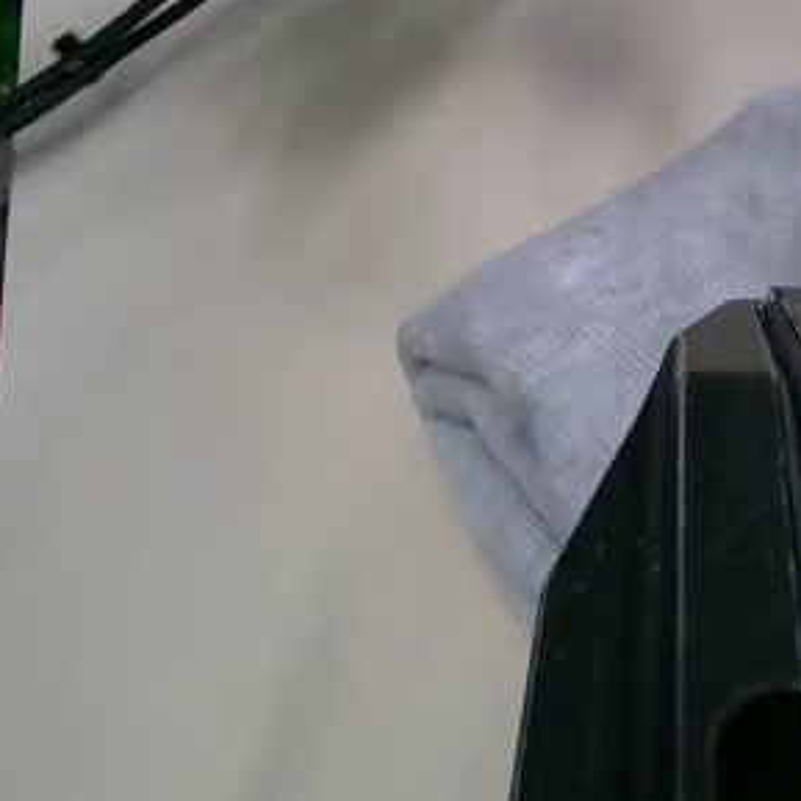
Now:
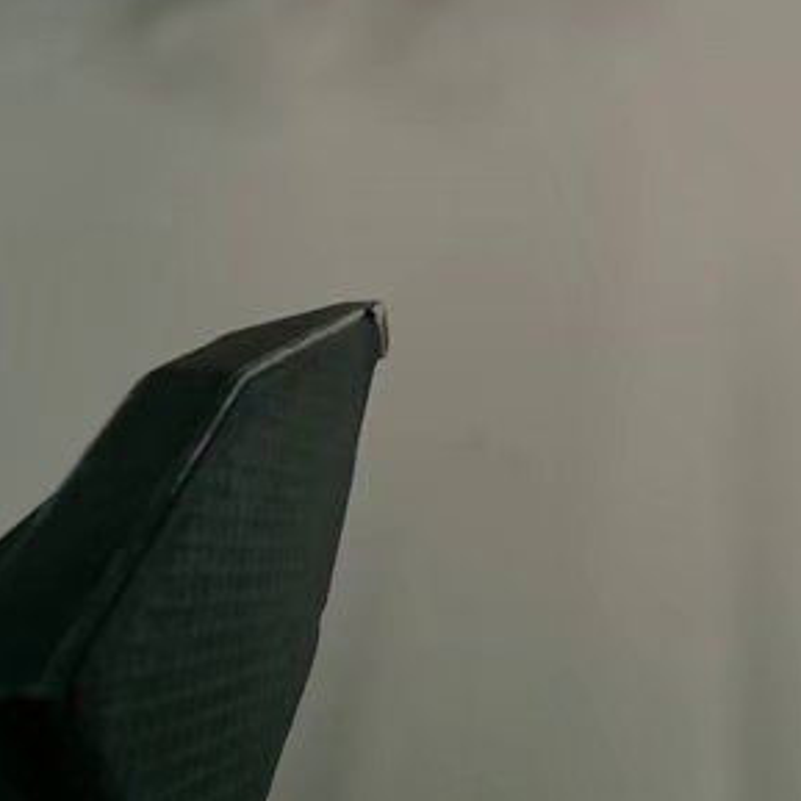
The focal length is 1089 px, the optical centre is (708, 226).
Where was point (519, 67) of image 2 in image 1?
[714, 31]
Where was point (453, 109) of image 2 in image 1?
[629, 107]
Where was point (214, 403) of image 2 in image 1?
on the gripper
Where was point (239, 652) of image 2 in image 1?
on the gripper
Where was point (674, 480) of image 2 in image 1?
out of view
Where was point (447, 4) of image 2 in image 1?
out of view
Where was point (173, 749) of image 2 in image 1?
on the gripper
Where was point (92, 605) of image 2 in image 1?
on the gripper
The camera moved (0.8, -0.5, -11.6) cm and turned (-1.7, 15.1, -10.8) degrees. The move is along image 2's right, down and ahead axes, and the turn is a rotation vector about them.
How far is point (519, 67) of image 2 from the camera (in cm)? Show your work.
Match in image 1: (714, 31)
Lens distortion: small
With the camera's turn undone = (714, 31) rotated by (1.7, -15.1, 10.8) degrees = (463, -32)
Parallax in y = -32 - 67 = -99 px
Pixels from centre = -32 - 226 = -258 px
Depth = (focal length * move down - pixels from centre * move ahead) / parallax = (1089 * (-0.5) - (-258) * (-11.6)) / (-99) = (-544.5 - 2992.8) / (-99) = -3537.3 / (-99) = 35.7 cm
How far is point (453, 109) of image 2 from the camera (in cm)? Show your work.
Match in image 1: (629, 107)
Lens distortion: small
With the camera's turn undone = (629, 107) rotated by (1.7, -15.1, 10.8) degrees = (358, 25)
Parallax in x = 358 - 453 = -95 px
Pixels from centre = 358 - 708 = -350 px
Depth = (focal length * move right - pixels from centre * move ahead) / parallax = (1089 * 0.8 - (-350) * (-11.6)) / (-95) = (871.2 - 4060) / (-95) = -3188.8 / (-95) = 33.6 cm
